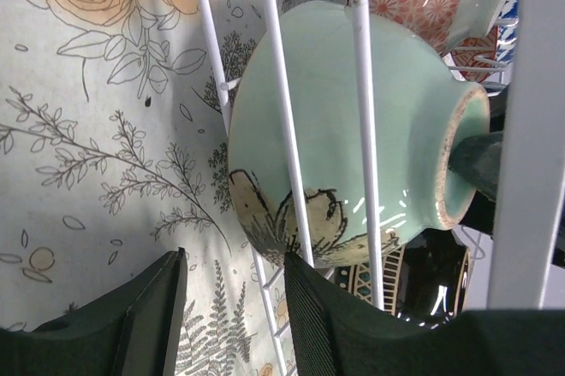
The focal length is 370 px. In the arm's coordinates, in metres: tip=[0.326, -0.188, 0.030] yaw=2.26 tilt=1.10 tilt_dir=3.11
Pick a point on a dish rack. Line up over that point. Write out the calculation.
Dish rack: pixel (551, 64)
Going straight down, the gripper lands at: (194, 247)
Offset right in the image: about -0.027 m (measured parallel to the ground, though from here the point appears right of the landing spot)
Offset up in the image: about 0.056 m
Image right, in the arm's axes = (cos(yaw), sin(yaw)) = (cos(2.26), sin(2.26)) = (-0.636, 0.772)
Image up, in the arm's axes = (-sin(yaw), cos(yaw)) = (-0.772, -0.636)
Move = offset right * image right + offset up * image up = -0.027 * (-0.636, 0.772) + 0.056 * (-0.772, -0.636) = (-0.026, -0.056) m
Target = tip + move = (0.326, -0.188) + (-0.026, -0.056) = (0.300, -0.244) m
Distance to move = sqrt((-0.026)^2 + (-0.056)^2) = 0.062 m
Lined up before the move (within 0.02 m)? 0.062 >= 0.02, so no
